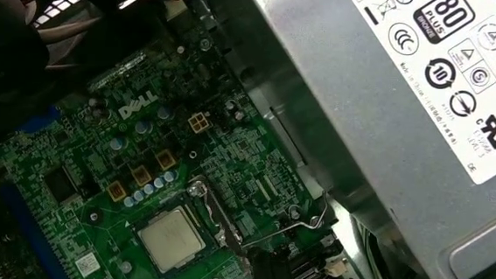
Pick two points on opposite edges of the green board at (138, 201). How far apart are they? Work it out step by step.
Real size ≈ 15.8 cm
Endpoints: (57, 256), (262, 118)
Apparent size = sqrt((262 - 57)^2 + (256 - 118)^2) = 247 px
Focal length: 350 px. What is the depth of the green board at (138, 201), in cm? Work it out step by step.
Distance = focal length * real size / apparent size = 350 * 15.8 / 247 = 22.4 cm
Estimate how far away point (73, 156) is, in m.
0.222
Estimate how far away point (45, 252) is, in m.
0.214
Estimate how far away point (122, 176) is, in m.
0.220
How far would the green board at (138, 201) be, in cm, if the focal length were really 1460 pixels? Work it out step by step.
Distance = focal length * real size / apparent size = 1460 * 15.8 / 247 = 93.4 cm
